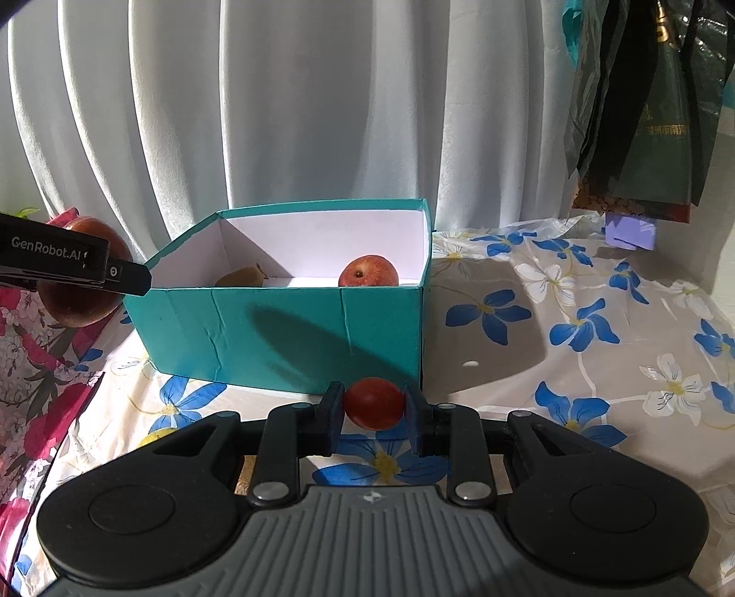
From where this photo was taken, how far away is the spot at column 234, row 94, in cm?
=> Close to 39.2 centimetres.
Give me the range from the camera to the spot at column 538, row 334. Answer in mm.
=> Close to 335 millimetres.
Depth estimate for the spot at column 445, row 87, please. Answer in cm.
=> The depth is 43.7 centimetres.
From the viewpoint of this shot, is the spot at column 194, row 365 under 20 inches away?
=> yes
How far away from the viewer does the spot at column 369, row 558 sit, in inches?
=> The depth is 1.6 inches.
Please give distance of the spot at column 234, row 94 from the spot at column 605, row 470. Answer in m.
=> ~0.539 metres
